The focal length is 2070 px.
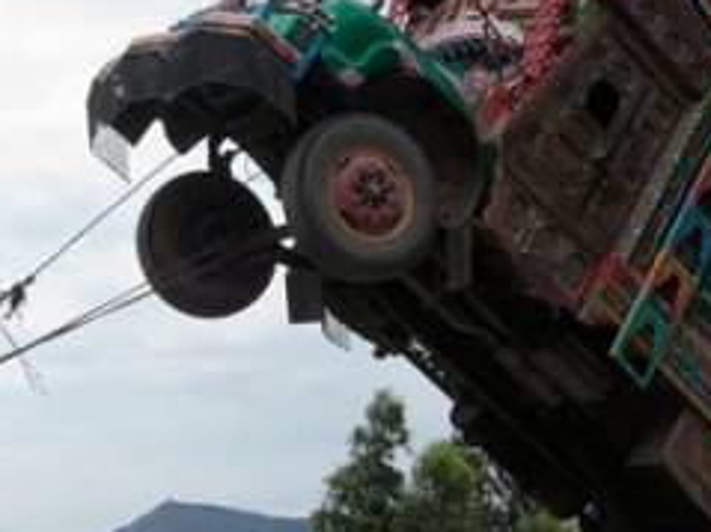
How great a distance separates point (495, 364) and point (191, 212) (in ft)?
6.66

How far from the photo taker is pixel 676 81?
11.1 metres

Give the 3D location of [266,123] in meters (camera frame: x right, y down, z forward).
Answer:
(-0.45, -0.72, 10.46)

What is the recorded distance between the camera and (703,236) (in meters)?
11.1

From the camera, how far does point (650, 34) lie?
11.0 m

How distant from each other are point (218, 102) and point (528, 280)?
72.2 inches

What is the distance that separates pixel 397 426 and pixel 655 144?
2258 centimetres

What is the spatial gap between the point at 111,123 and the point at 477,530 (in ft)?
78.1

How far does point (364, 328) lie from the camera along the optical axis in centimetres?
1168

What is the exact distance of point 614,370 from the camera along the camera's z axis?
37.2 feet

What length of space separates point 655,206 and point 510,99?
1058 mm

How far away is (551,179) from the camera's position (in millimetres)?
10780

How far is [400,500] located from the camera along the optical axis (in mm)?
33494

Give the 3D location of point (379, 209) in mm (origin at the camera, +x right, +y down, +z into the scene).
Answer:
(115, -277, 10182)

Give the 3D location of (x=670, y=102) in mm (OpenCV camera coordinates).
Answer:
(1678, -872, 11166)

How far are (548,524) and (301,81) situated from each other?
24462mm

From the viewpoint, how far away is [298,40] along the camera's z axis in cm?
1009

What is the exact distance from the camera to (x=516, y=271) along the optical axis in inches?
420
